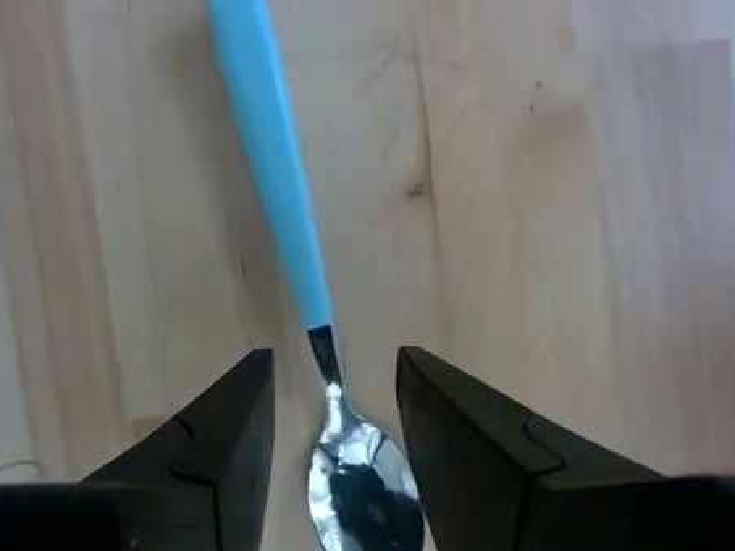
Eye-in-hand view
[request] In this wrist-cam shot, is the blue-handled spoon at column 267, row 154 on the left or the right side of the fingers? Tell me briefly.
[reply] Left, judging by the image.
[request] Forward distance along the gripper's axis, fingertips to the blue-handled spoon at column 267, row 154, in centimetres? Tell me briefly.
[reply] Close to 4.1 centimetres.
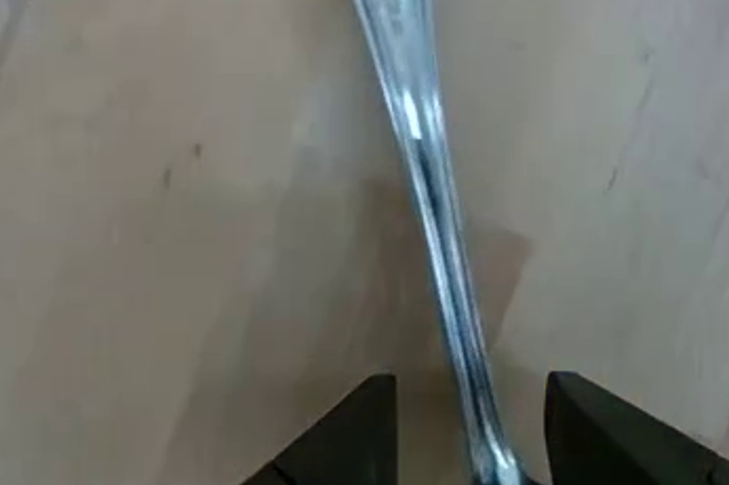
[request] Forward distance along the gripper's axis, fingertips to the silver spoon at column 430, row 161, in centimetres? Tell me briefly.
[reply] Close to 1.5 centimetres.
